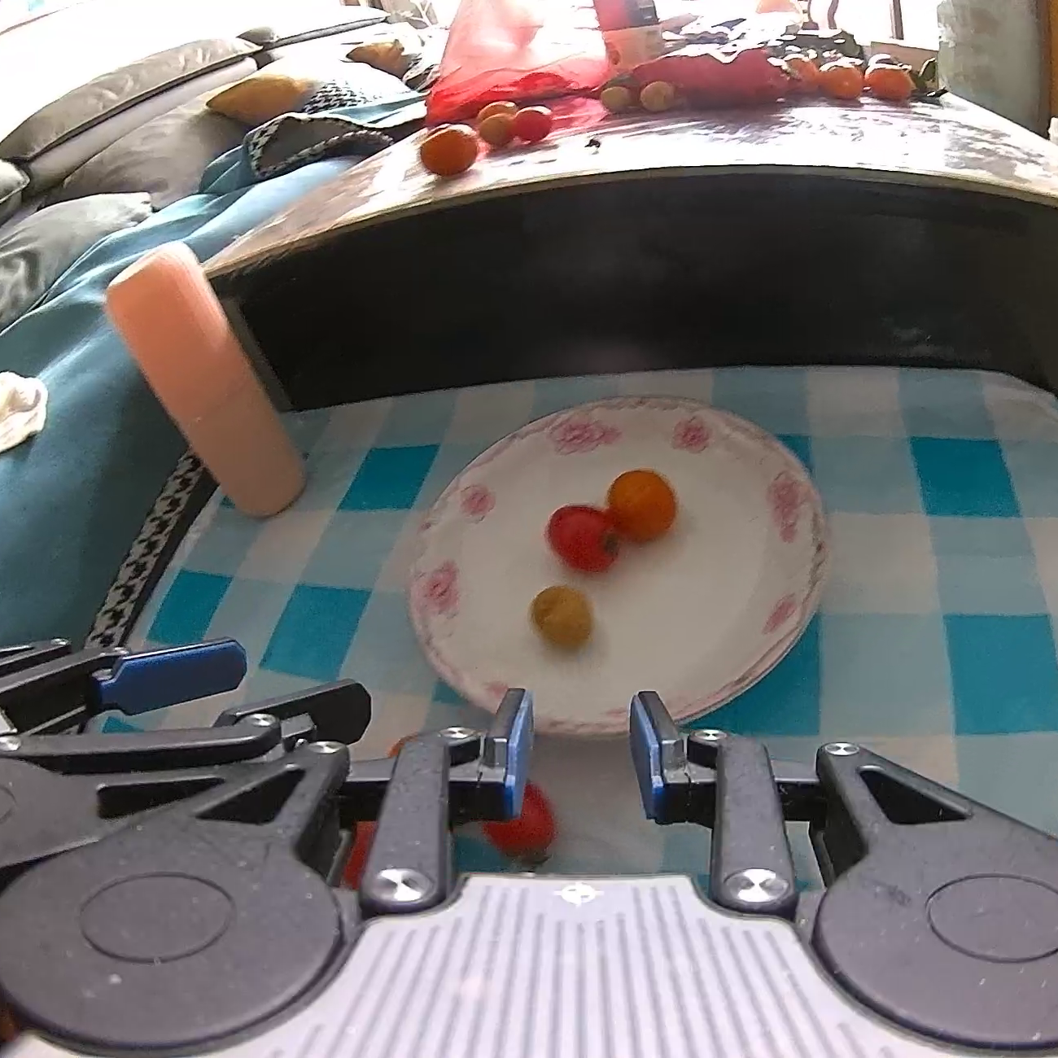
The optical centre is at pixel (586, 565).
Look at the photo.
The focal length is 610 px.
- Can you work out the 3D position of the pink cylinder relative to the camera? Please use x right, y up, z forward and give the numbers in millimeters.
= (-208, 104, 285)
